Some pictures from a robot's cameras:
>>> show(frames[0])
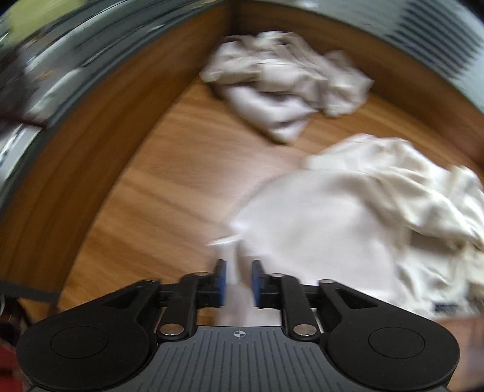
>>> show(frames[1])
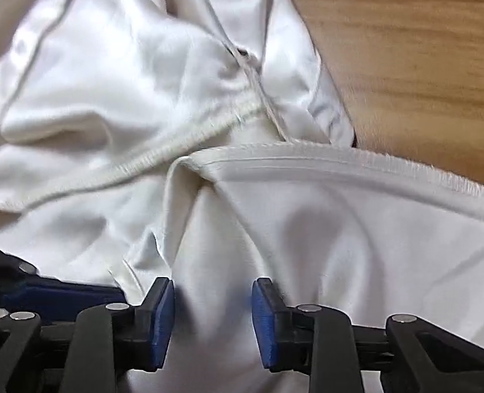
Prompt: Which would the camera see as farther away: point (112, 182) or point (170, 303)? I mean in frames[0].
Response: Point (112, 182) is the more distant one.

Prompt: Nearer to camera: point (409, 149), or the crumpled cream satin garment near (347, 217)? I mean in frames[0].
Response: Pretty sure it's the crumpled cream satin garment near (347, 217).

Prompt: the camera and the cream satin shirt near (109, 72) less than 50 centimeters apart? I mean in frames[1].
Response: yes

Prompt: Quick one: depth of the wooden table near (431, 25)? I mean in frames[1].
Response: The depth is 21.5 centimeters.

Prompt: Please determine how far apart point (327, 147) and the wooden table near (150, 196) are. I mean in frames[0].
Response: Around 25.3 centimeters.

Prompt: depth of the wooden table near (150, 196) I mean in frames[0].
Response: 26.1 centimeters, roughly.

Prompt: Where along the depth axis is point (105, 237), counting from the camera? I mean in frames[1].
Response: Point (105, 237) sits about 20.5 centimeters away.

